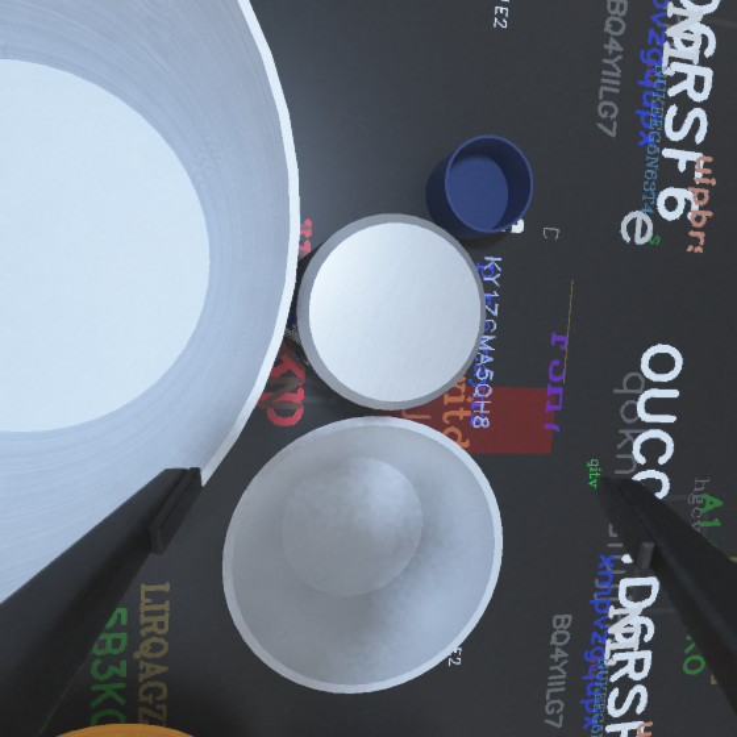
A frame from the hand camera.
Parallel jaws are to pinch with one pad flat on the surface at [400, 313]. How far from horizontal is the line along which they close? About 90 deg
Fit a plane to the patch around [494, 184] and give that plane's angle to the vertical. About 90 deg
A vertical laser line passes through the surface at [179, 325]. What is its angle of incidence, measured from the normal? About 0 deg
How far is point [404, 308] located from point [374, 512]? About 159 millimetres
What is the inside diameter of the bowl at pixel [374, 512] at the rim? About 136 millimetres
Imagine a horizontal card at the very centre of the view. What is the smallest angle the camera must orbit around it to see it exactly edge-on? About 76 deg
